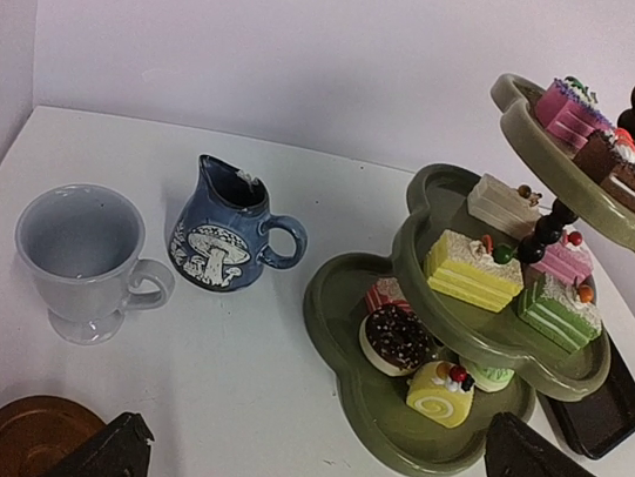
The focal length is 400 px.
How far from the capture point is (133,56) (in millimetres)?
440

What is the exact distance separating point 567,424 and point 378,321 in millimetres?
274

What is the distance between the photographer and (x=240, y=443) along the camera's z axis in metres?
0.26

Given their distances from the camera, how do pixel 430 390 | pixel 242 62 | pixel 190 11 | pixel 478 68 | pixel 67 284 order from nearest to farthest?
pixel 67 284 < pixel 430 390 < pixel 190 11 < pixel 242 62 < pixel 478 68

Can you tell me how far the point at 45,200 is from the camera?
225 mm

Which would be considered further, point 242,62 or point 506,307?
point 242,62

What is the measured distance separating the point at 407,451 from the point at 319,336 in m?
0.13

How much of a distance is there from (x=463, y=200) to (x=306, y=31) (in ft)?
0.98

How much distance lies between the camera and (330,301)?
38.7 centimetres

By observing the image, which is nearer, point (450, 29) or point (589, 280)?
point (589, 280)

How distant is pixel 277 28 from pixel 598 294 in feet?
2.46

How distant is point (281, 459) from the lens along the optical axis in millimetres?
265

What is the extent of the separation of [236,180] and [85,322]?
0.17 m

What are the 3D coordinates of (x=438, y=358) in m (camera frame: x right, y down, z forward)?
(0.118, 0.117, 0.366)

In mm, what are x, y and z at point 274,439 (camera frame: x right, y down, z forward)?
(-33, 151, 274)

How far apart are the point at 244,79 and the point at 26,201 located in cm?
31.7

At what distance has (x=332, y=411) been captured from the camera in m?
0.31

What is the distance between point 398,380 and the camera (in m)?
0.35

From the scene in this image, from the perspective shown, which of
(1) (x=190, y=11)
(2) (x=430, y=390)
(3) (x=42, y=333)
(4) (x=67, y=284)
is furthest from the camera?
(1) (x=190, y=11)

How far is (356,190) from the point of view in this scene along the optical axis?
1.832 ft

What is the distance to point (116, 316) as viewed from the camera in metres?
0.28

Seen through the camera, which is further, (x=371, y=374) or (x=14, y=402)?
(x=371, y=374)

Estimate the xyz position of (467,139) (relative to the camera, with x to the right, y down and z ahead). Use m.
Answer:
(0.268, -0.177, 0.666)
